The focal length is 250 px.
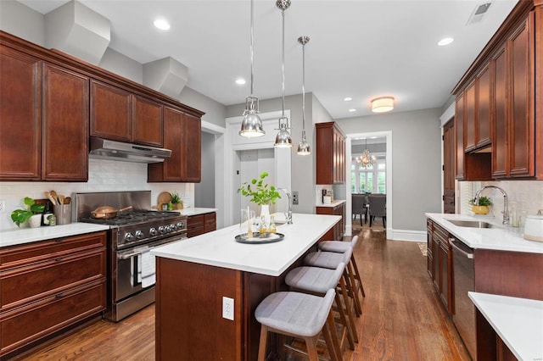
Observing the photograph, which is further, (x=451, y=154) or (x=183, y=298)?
(x=451, y=154)

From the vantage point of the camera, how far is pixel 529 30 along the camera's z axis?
5.23ft

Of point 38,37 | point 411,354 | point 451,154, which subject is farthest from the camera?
point 451,154

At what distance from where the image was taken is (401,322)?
2.45 meters

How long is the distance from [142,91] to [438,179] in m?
5.95

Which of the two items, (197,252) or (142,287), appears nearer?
(197,252)

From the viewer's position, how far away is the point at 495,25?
2.65m

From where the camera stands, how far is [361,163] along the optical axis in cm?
866

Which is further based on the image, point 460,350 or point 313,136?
point 313,136

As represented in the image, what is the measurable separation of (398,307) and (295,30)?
3.23 m

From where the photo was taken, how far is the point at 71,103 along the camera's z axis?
2398mm

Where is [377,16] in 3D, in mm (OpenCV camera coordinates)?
(1063, -1653, 2531)

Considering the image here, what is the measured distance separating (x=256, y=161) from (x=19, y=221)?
3763 millimetres

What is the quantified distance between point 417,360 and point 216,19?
11.6ft

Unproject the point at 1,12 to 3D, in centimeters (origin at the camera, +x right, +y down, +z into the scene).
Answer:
(-232, -144, 216)

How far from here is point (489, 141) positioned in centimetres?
211

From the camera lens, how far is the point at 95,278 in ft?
7.72

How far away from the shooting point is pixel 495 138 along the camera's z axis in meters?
2.01

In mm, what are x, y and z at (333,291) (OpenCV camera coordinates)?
(347, 620, 1397)

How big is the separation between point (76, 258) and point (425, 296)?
3.70 meters

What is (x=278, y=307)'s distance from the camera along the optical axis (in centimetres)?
146

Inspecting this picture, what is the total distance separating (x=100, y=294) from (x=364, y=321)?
256 cm

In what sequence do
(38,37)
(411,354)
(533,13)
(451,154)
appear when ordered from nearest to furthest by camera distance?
(533,13) < (411,354) < (38,37) < (451,154)
